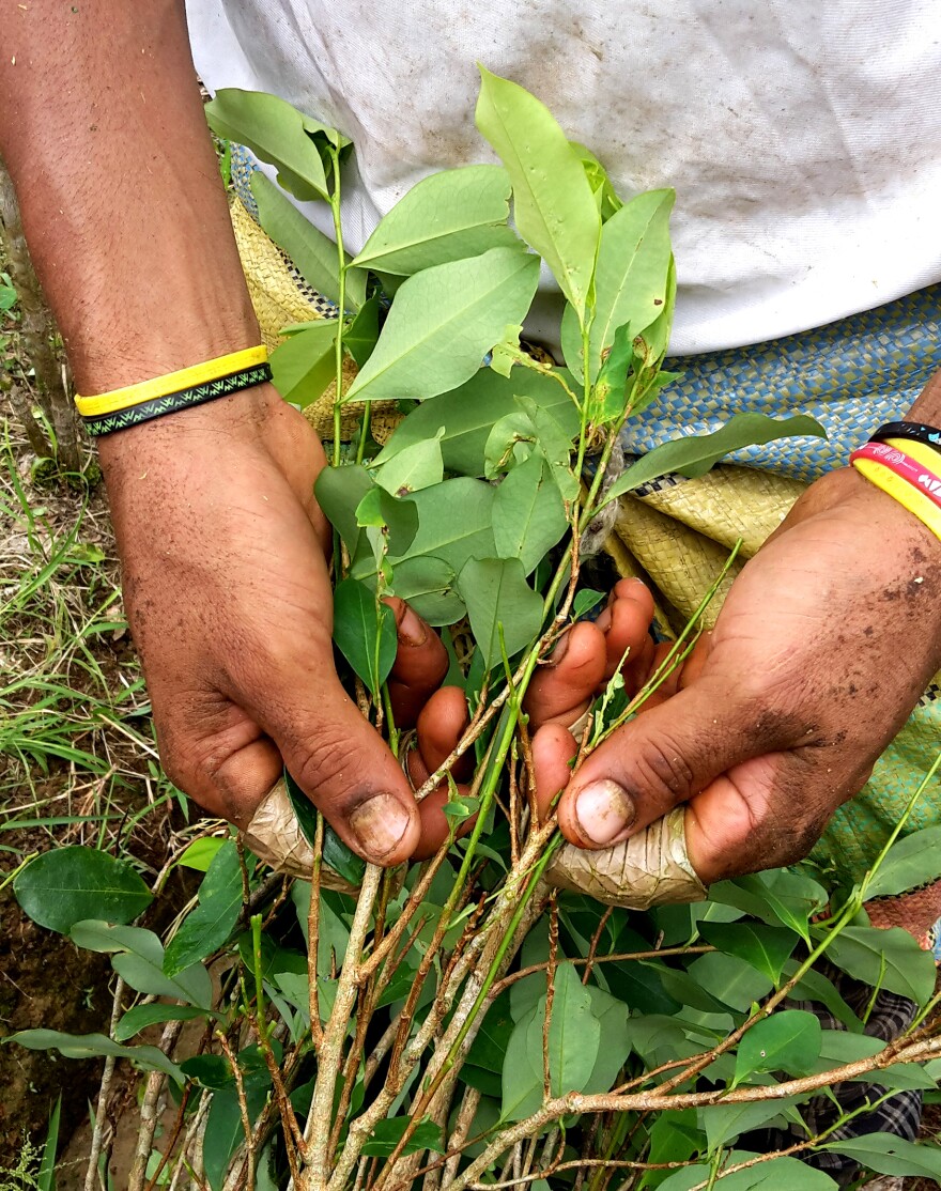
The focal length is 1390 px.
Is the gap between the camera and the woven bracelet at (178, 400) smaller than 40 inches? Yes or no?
Yes.

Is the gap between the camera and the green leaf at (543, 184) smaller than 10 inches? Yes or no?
No.

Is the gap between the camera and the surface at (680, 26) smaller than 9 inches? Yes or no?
No.

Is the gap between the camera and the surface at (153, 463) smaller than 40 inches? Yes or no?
Yes.

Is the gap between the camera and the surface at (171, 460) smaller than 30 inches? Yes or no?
Yes.

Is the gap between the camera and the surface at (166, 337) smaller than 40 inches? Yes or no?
Yes.

